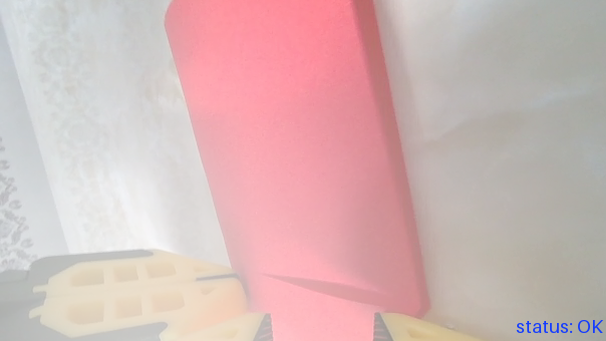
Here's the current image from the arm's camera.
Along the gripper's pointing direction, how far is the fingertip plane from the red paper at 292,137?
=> 3.5 cm
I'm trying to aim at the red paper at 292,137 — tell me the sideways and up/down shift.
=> left by 0.8 cm, up by 3.6 cm
